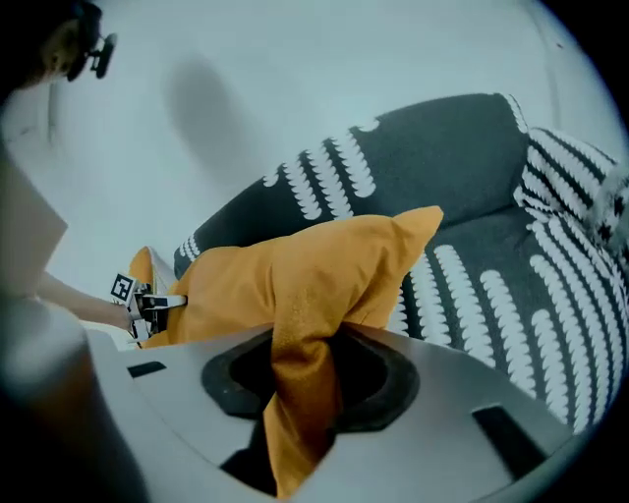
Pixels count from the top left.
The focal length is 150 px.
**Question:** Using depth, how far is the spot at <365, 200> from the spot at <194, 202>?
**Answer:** 0.598m

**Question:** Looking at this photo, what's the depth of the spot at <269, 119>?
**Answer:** 0.297m

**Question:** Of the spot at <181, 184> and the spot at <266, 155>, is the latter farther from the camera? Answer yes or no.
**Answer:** no

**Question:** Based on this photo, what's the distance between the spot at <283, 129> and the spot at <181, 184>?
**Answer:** 0.432m

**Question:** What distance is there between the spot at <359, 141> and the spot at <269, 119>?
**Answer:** 0.232m

